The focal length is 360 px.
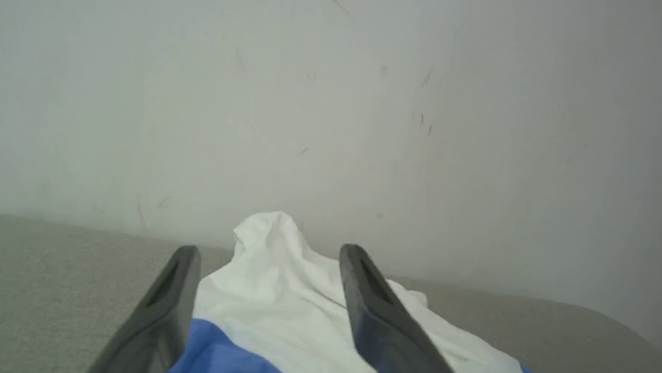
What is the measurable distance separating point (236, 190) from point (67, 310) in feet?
1.026

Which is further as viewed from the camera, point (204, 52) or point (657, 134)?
point (657, 134)

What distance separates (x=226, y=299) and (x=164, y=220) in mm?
294

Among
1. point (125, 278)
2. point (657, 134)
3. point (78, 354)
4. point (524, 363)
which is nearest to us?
point (78, 354)

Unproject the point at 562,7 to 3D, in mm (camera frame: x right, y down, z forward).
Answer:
(325, -252, 554)

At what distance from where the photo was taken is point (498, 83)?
0.576 metres

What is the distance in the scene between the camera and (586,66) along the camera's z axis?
0.593 meters

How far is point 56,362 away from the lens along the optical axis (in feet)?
0.726

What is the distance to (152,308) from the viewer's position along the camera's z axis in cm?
7.4

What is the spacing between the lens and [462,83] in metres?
0.565

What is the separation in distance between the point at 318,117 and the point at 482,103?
0.814ft

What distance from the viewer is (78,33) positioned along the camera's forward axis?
43.8cm

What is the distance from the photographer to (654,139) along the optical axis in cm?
66.0

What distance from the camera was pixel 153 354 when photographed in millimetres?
66

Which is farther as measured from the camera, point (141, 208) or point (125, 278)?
point (141, 208)

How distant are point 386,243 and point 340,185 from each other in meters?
0.140

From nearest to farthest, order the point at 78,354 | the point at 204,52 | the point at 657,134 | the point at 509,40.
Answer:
the point at 78,354 → the point at 204,52 → the point at 509,40 → the point at 657,134

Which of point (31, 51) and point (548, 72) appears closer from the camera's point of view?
point (31, 51)

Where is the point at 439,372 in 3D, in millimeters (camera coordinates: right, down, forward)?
(19, 33, 66)

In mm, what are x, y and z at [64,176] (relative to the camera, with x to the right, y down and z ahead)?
(-400, -16, 498)

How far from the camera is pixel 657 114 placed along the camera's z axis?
644mm

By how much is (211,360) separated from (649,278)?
0.901 meters

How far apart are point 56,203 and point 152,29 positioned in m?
0.303
